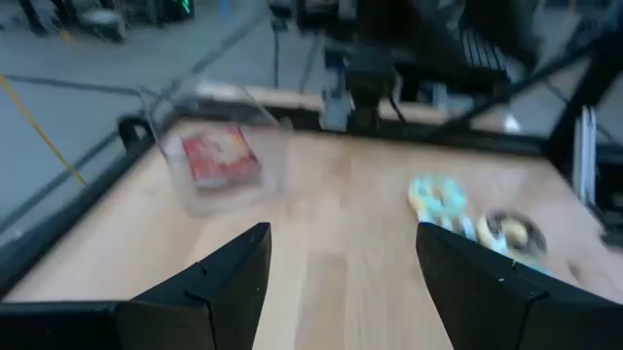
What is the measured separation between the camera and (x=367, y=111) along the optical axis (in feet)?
1.96

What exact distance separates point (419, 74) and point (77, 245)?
81.2 centimetres

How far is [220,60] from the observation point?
127.49 inches

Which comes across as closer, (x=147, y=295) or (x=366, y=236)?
(x=147, y=295)

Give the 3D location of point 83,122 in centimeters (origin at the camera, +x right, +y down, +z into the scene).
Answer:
(-166.2, -40.9, 224.9)

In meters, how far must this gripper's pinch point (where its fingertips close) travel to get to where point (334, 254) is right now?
0.29

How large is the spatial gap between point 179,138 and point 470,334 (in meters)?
0.58

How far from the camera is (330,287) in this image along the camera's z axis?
0.35 metres

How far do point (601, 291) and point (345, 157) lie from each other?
38.2 centimetres

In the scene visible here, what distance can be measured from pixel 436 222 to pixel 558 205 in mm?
226

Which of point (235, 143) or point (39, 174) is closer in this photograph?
point (235, 143)

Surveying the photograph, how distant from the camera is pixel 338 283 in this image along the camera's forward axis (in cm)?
35.8

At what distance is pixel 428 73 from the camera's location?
2.680 ft

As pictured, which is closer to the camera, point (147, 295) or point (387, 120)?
point (147, 295)

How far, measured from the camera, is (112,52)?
133.39 inches

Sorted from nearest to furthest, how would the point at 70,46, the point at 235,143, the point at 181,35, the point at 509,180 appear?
the point at 235,143 < the point at 509,180 < the point at 70,46 < the point at 181,35

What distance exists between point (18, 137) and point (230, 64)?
5.905ft

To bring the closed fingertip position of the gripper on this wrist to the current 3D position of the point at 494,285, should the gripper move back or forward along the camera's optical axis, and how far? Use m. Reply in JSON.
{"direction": "back", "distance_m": 0.042}

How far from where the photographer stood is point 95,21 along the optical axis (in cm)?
364.1

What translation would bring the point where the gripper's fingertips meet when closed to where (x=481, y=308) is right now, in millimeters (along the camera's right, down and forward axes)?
(29, 11, -37)

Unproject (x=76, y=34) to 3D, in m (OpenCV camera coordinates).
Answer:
(-2.849, -1.732, 3.742)

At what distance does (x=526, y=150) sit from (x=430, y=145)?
17.6 cm

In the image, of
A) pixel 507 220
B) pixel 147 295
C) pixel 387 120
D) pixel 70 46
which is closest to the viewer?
pixel 147 295

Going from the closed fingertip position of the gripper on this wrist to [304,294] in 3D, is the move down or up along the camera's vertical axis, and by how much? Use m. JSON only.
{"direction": "down", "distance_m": 0.107}

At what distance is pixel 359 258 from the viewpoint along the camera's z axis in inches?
15.23

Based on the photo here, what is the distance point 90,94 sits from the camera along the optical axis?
2.60m

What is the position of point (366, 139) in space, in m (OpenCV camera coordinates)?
(0.101, -0.076, 0.607)
